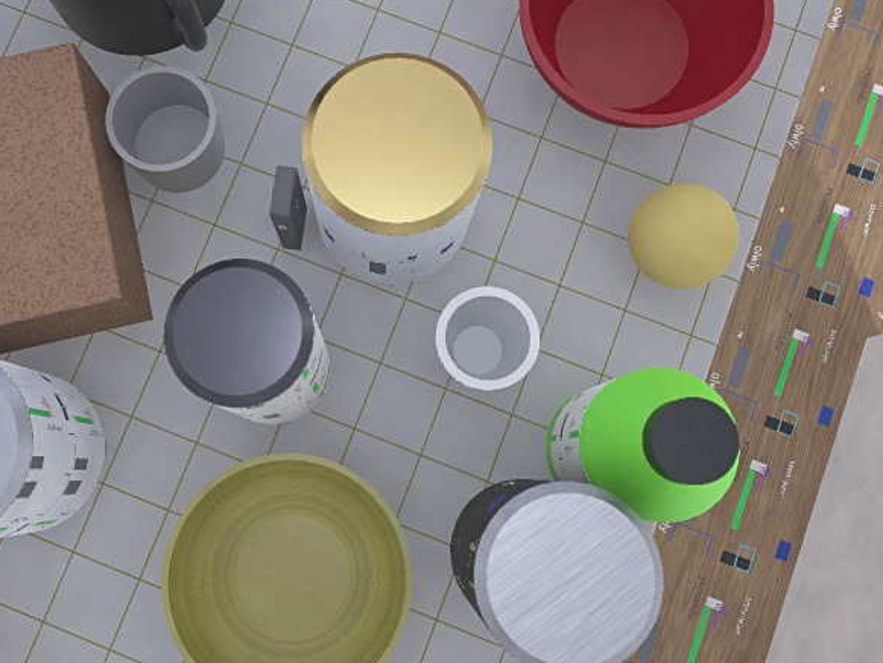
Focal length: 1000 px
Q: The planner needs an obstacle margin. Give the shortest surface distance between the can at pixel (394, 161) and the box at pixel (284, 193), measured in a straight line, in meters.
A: 0.005 m
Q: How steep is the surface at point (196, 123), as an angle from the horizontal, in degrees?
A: 0°
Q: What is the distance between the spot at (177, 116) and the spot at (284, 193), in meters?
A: 0.102 m
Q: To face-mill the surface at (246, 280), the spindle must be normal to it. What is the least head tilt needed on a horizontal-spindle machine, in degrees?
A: 90°
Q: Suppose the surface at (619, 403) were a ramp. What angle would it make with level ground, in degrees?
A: 58°
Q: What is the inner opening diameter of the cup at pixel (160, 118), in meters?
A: 0.044 m
